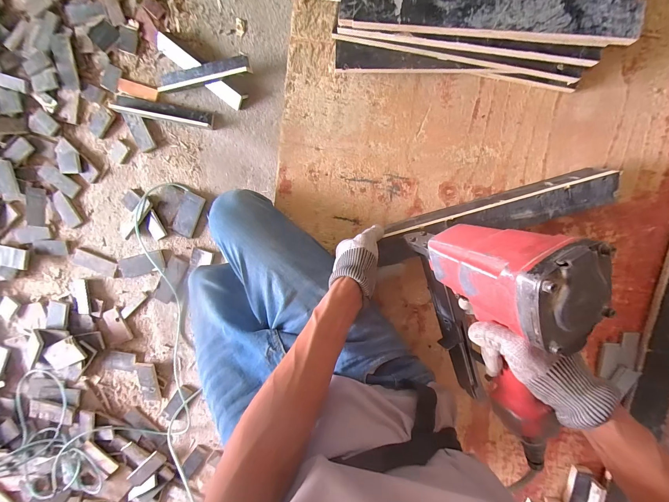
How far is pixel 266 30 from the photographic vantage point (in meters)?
1.110

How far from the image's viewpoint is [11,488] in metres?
1.447

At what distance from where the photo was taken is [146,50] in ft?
3.777

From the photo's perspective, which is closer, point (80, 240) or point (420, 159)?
point (420, 159)

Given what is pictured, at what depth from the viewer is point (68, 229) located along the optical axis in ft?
4.167

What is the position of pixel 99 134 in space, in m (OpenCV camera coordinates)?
(-0.996, -0.494, 1.197)

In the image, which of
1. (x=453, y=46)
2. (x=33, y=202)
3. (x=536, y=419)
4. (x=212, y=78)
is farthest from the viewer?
(x=33, y=202)

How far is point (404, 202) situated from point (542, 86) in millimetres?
286

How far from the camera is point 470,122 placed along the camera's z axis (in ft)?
1.549

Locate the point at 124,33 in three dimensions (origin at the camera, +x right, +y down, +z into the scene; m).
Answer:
(-0.845, -0.875, 1.138)

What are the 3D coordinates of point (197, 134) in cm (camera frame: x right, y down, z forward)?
(-56.5, -48.3, 117.0)

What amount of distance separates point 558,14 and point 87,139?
1.592 m

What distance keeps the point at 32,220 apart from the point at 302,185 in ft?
4.862

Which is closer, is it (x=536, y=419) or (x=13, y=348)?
(x=536, y=419)

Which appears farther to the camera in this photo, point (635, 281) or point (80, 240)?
point (80, 240)

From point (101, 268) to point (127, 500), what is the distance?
1.154 meters

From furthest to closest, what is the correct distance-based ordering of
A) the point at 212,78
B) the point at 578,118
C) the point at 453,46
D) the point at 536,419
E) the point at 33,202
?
the point at 33,202
the point at 212,78
the point at 578,118
the point at 453,46
the point at 536,419

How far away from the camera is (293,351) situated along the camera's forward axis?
335 millimetres

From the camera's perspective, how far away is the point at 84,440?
1.341 m

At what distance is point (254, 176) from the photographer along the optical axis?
117.0 cm

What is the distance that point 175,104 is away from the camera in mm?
1157

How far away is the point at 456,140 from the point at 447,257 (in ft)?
0.919

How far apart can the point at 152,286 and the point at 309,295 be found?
1123 millimetres
